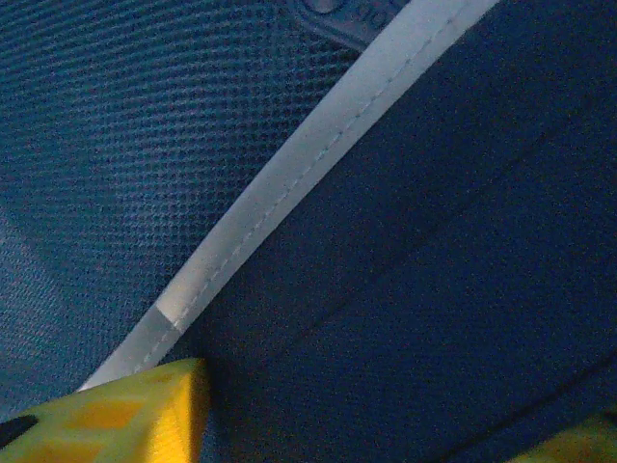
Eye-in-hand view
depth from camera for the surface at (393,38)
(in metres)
Depth: 0.075m.

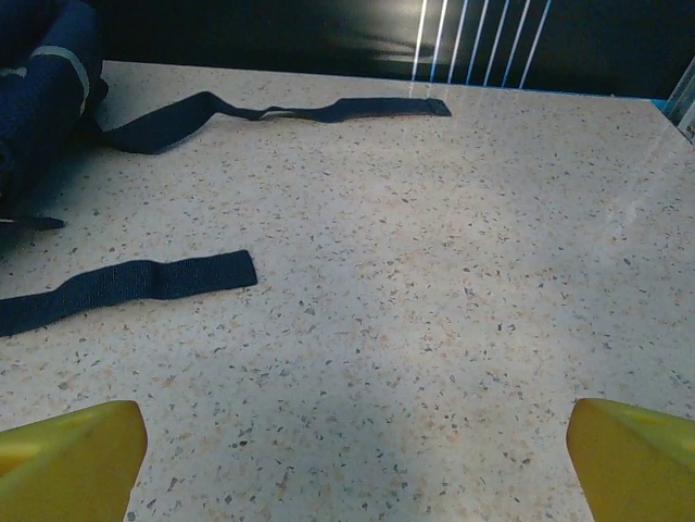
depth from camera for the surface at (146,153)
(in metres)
Depth: 0.299m.

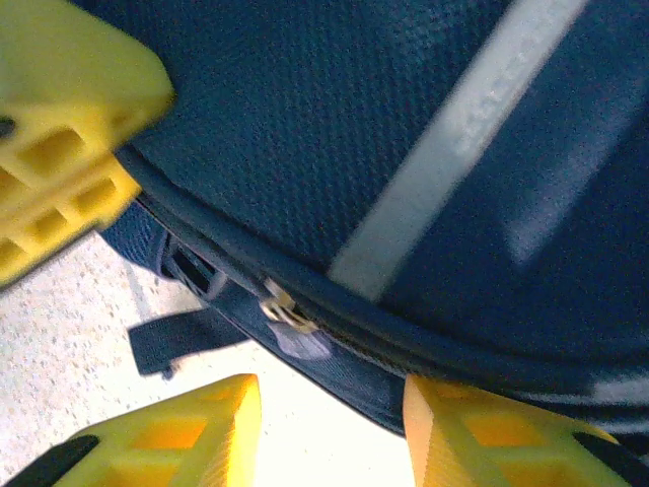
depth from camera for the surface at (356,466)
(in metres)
Depth: 0.185m.

